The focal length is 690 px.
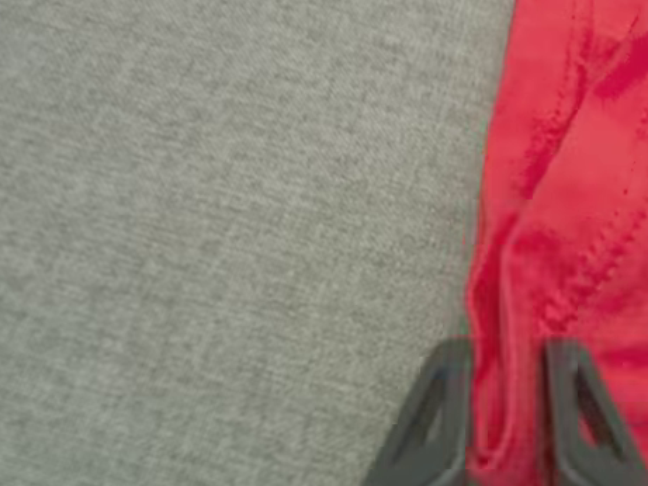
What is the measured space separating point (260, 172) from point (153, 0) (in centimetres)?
5.0

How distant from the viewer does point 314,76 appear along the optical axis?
0.145 m

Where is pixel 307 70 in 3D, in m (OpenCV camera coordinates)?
(-0.002, -0.034, 0.146)

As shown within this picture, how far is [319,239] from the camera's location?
124 millimetres

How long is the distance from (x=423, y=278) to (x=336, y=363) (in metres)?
0.021

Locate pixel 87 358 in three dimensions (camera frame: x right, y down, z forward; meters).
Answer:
(-0.035, 0.018, 0.113)

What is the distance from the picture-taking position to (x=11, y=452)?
107 millimetres

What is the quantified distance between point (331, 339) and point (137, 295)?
1.24 inches

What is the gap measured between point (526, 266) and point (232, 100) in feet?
0.216

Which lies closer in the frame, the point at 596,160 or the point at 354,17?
the point at 596,160

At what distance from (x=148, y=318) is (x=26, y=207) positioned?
3.0 centimetres

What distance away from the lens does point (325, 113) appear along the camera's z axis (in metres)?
0.139

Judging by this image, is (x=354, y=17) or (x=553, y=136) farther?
(x=354, y=17)

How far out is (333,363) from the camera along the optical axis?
0.364 ft

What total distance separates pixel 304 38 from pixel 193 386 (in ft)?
0.255

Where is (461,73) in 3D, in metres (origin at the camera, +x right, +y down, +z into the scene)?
(0.029, -0.036, 0.146)

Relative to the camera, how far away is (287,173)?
13.1 centimetres

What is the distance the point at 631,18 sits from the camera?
0.156m

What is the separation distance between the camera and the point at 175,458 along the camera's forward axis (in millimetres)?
105

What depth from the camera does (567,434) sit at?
0.078 metres

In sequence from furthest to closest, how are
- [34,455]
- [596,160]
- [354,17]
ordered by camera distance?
1. [354,17]
2. [596,160]
3. [34,455]

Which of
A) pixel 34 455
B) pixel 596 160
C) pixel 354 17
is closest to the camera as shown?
pixel 34 455
